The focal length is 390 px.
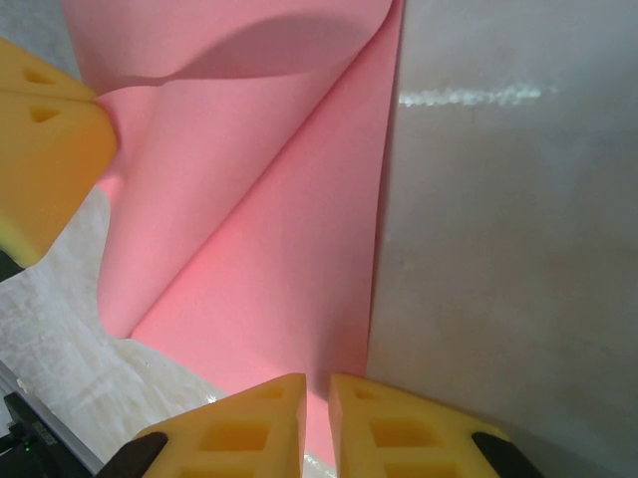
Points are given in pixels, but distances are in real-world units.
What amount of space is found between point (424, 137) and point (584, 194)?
23 mm

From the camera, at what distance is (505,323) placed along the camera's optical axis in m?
0.061

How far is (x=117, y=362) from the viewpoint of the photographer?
0.583 ft

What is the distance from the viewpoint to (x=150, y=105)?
0.316 feet

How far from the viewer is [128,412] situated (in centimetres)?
19.0

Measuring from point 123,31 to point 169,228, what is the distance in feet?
0.162

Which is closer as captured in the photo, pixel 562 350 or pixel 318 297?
pixel 562 350

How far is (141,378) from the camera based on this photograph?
6.51 inches

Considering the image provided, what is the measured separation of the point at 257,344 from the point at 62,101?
7.4 cm

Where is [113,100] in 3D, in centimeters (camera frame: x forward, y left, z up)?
(9.9, 5.3, 3.7)

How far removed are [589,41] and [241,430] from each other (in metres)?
0.077

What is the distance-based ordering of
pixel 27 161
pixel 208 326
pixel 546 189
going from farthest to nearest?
1. pixel 208 326
2. pixel 27 161
3. pixel 546 189

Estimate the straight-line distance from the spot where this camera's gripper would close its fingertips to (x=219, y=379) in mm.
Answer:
43

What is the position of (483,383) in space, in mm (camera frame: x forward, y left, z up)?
(66, -28, -24)

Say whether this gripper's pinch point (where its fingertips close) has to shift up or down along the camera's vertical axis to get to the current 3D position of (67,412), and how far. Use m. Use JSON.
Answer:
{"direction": "down", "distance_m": 0.085}

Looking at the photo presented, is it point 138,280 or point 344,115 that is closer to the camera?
point 344,115

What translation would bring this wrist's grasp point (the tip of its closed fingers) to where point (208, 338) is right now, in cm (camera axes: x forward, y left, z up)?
(2.3, 3.4, 0.7)

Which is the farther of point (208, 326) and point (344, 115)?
point (208, 326)

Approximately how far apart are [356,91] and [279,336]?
60 millimetres

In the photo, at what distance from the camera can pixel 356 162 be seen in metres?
0.069

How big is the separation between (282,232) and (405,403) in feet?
0.138

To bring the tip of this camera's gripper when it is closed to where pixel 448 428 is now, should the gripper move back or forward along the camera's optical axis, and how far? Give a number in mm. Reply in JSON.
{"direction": "back", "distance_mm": 29}

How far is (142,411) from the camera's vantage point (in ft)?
0.583

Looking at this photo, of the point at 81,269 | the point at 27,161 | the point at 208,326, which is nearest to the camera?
the point at 27,161

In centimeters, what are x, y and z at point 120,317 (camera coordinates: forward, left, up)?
(13.2, 6.7, -2.5)

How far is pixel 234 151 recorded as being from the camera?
0.262 ft

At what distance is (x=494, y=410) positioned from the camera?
67 mm
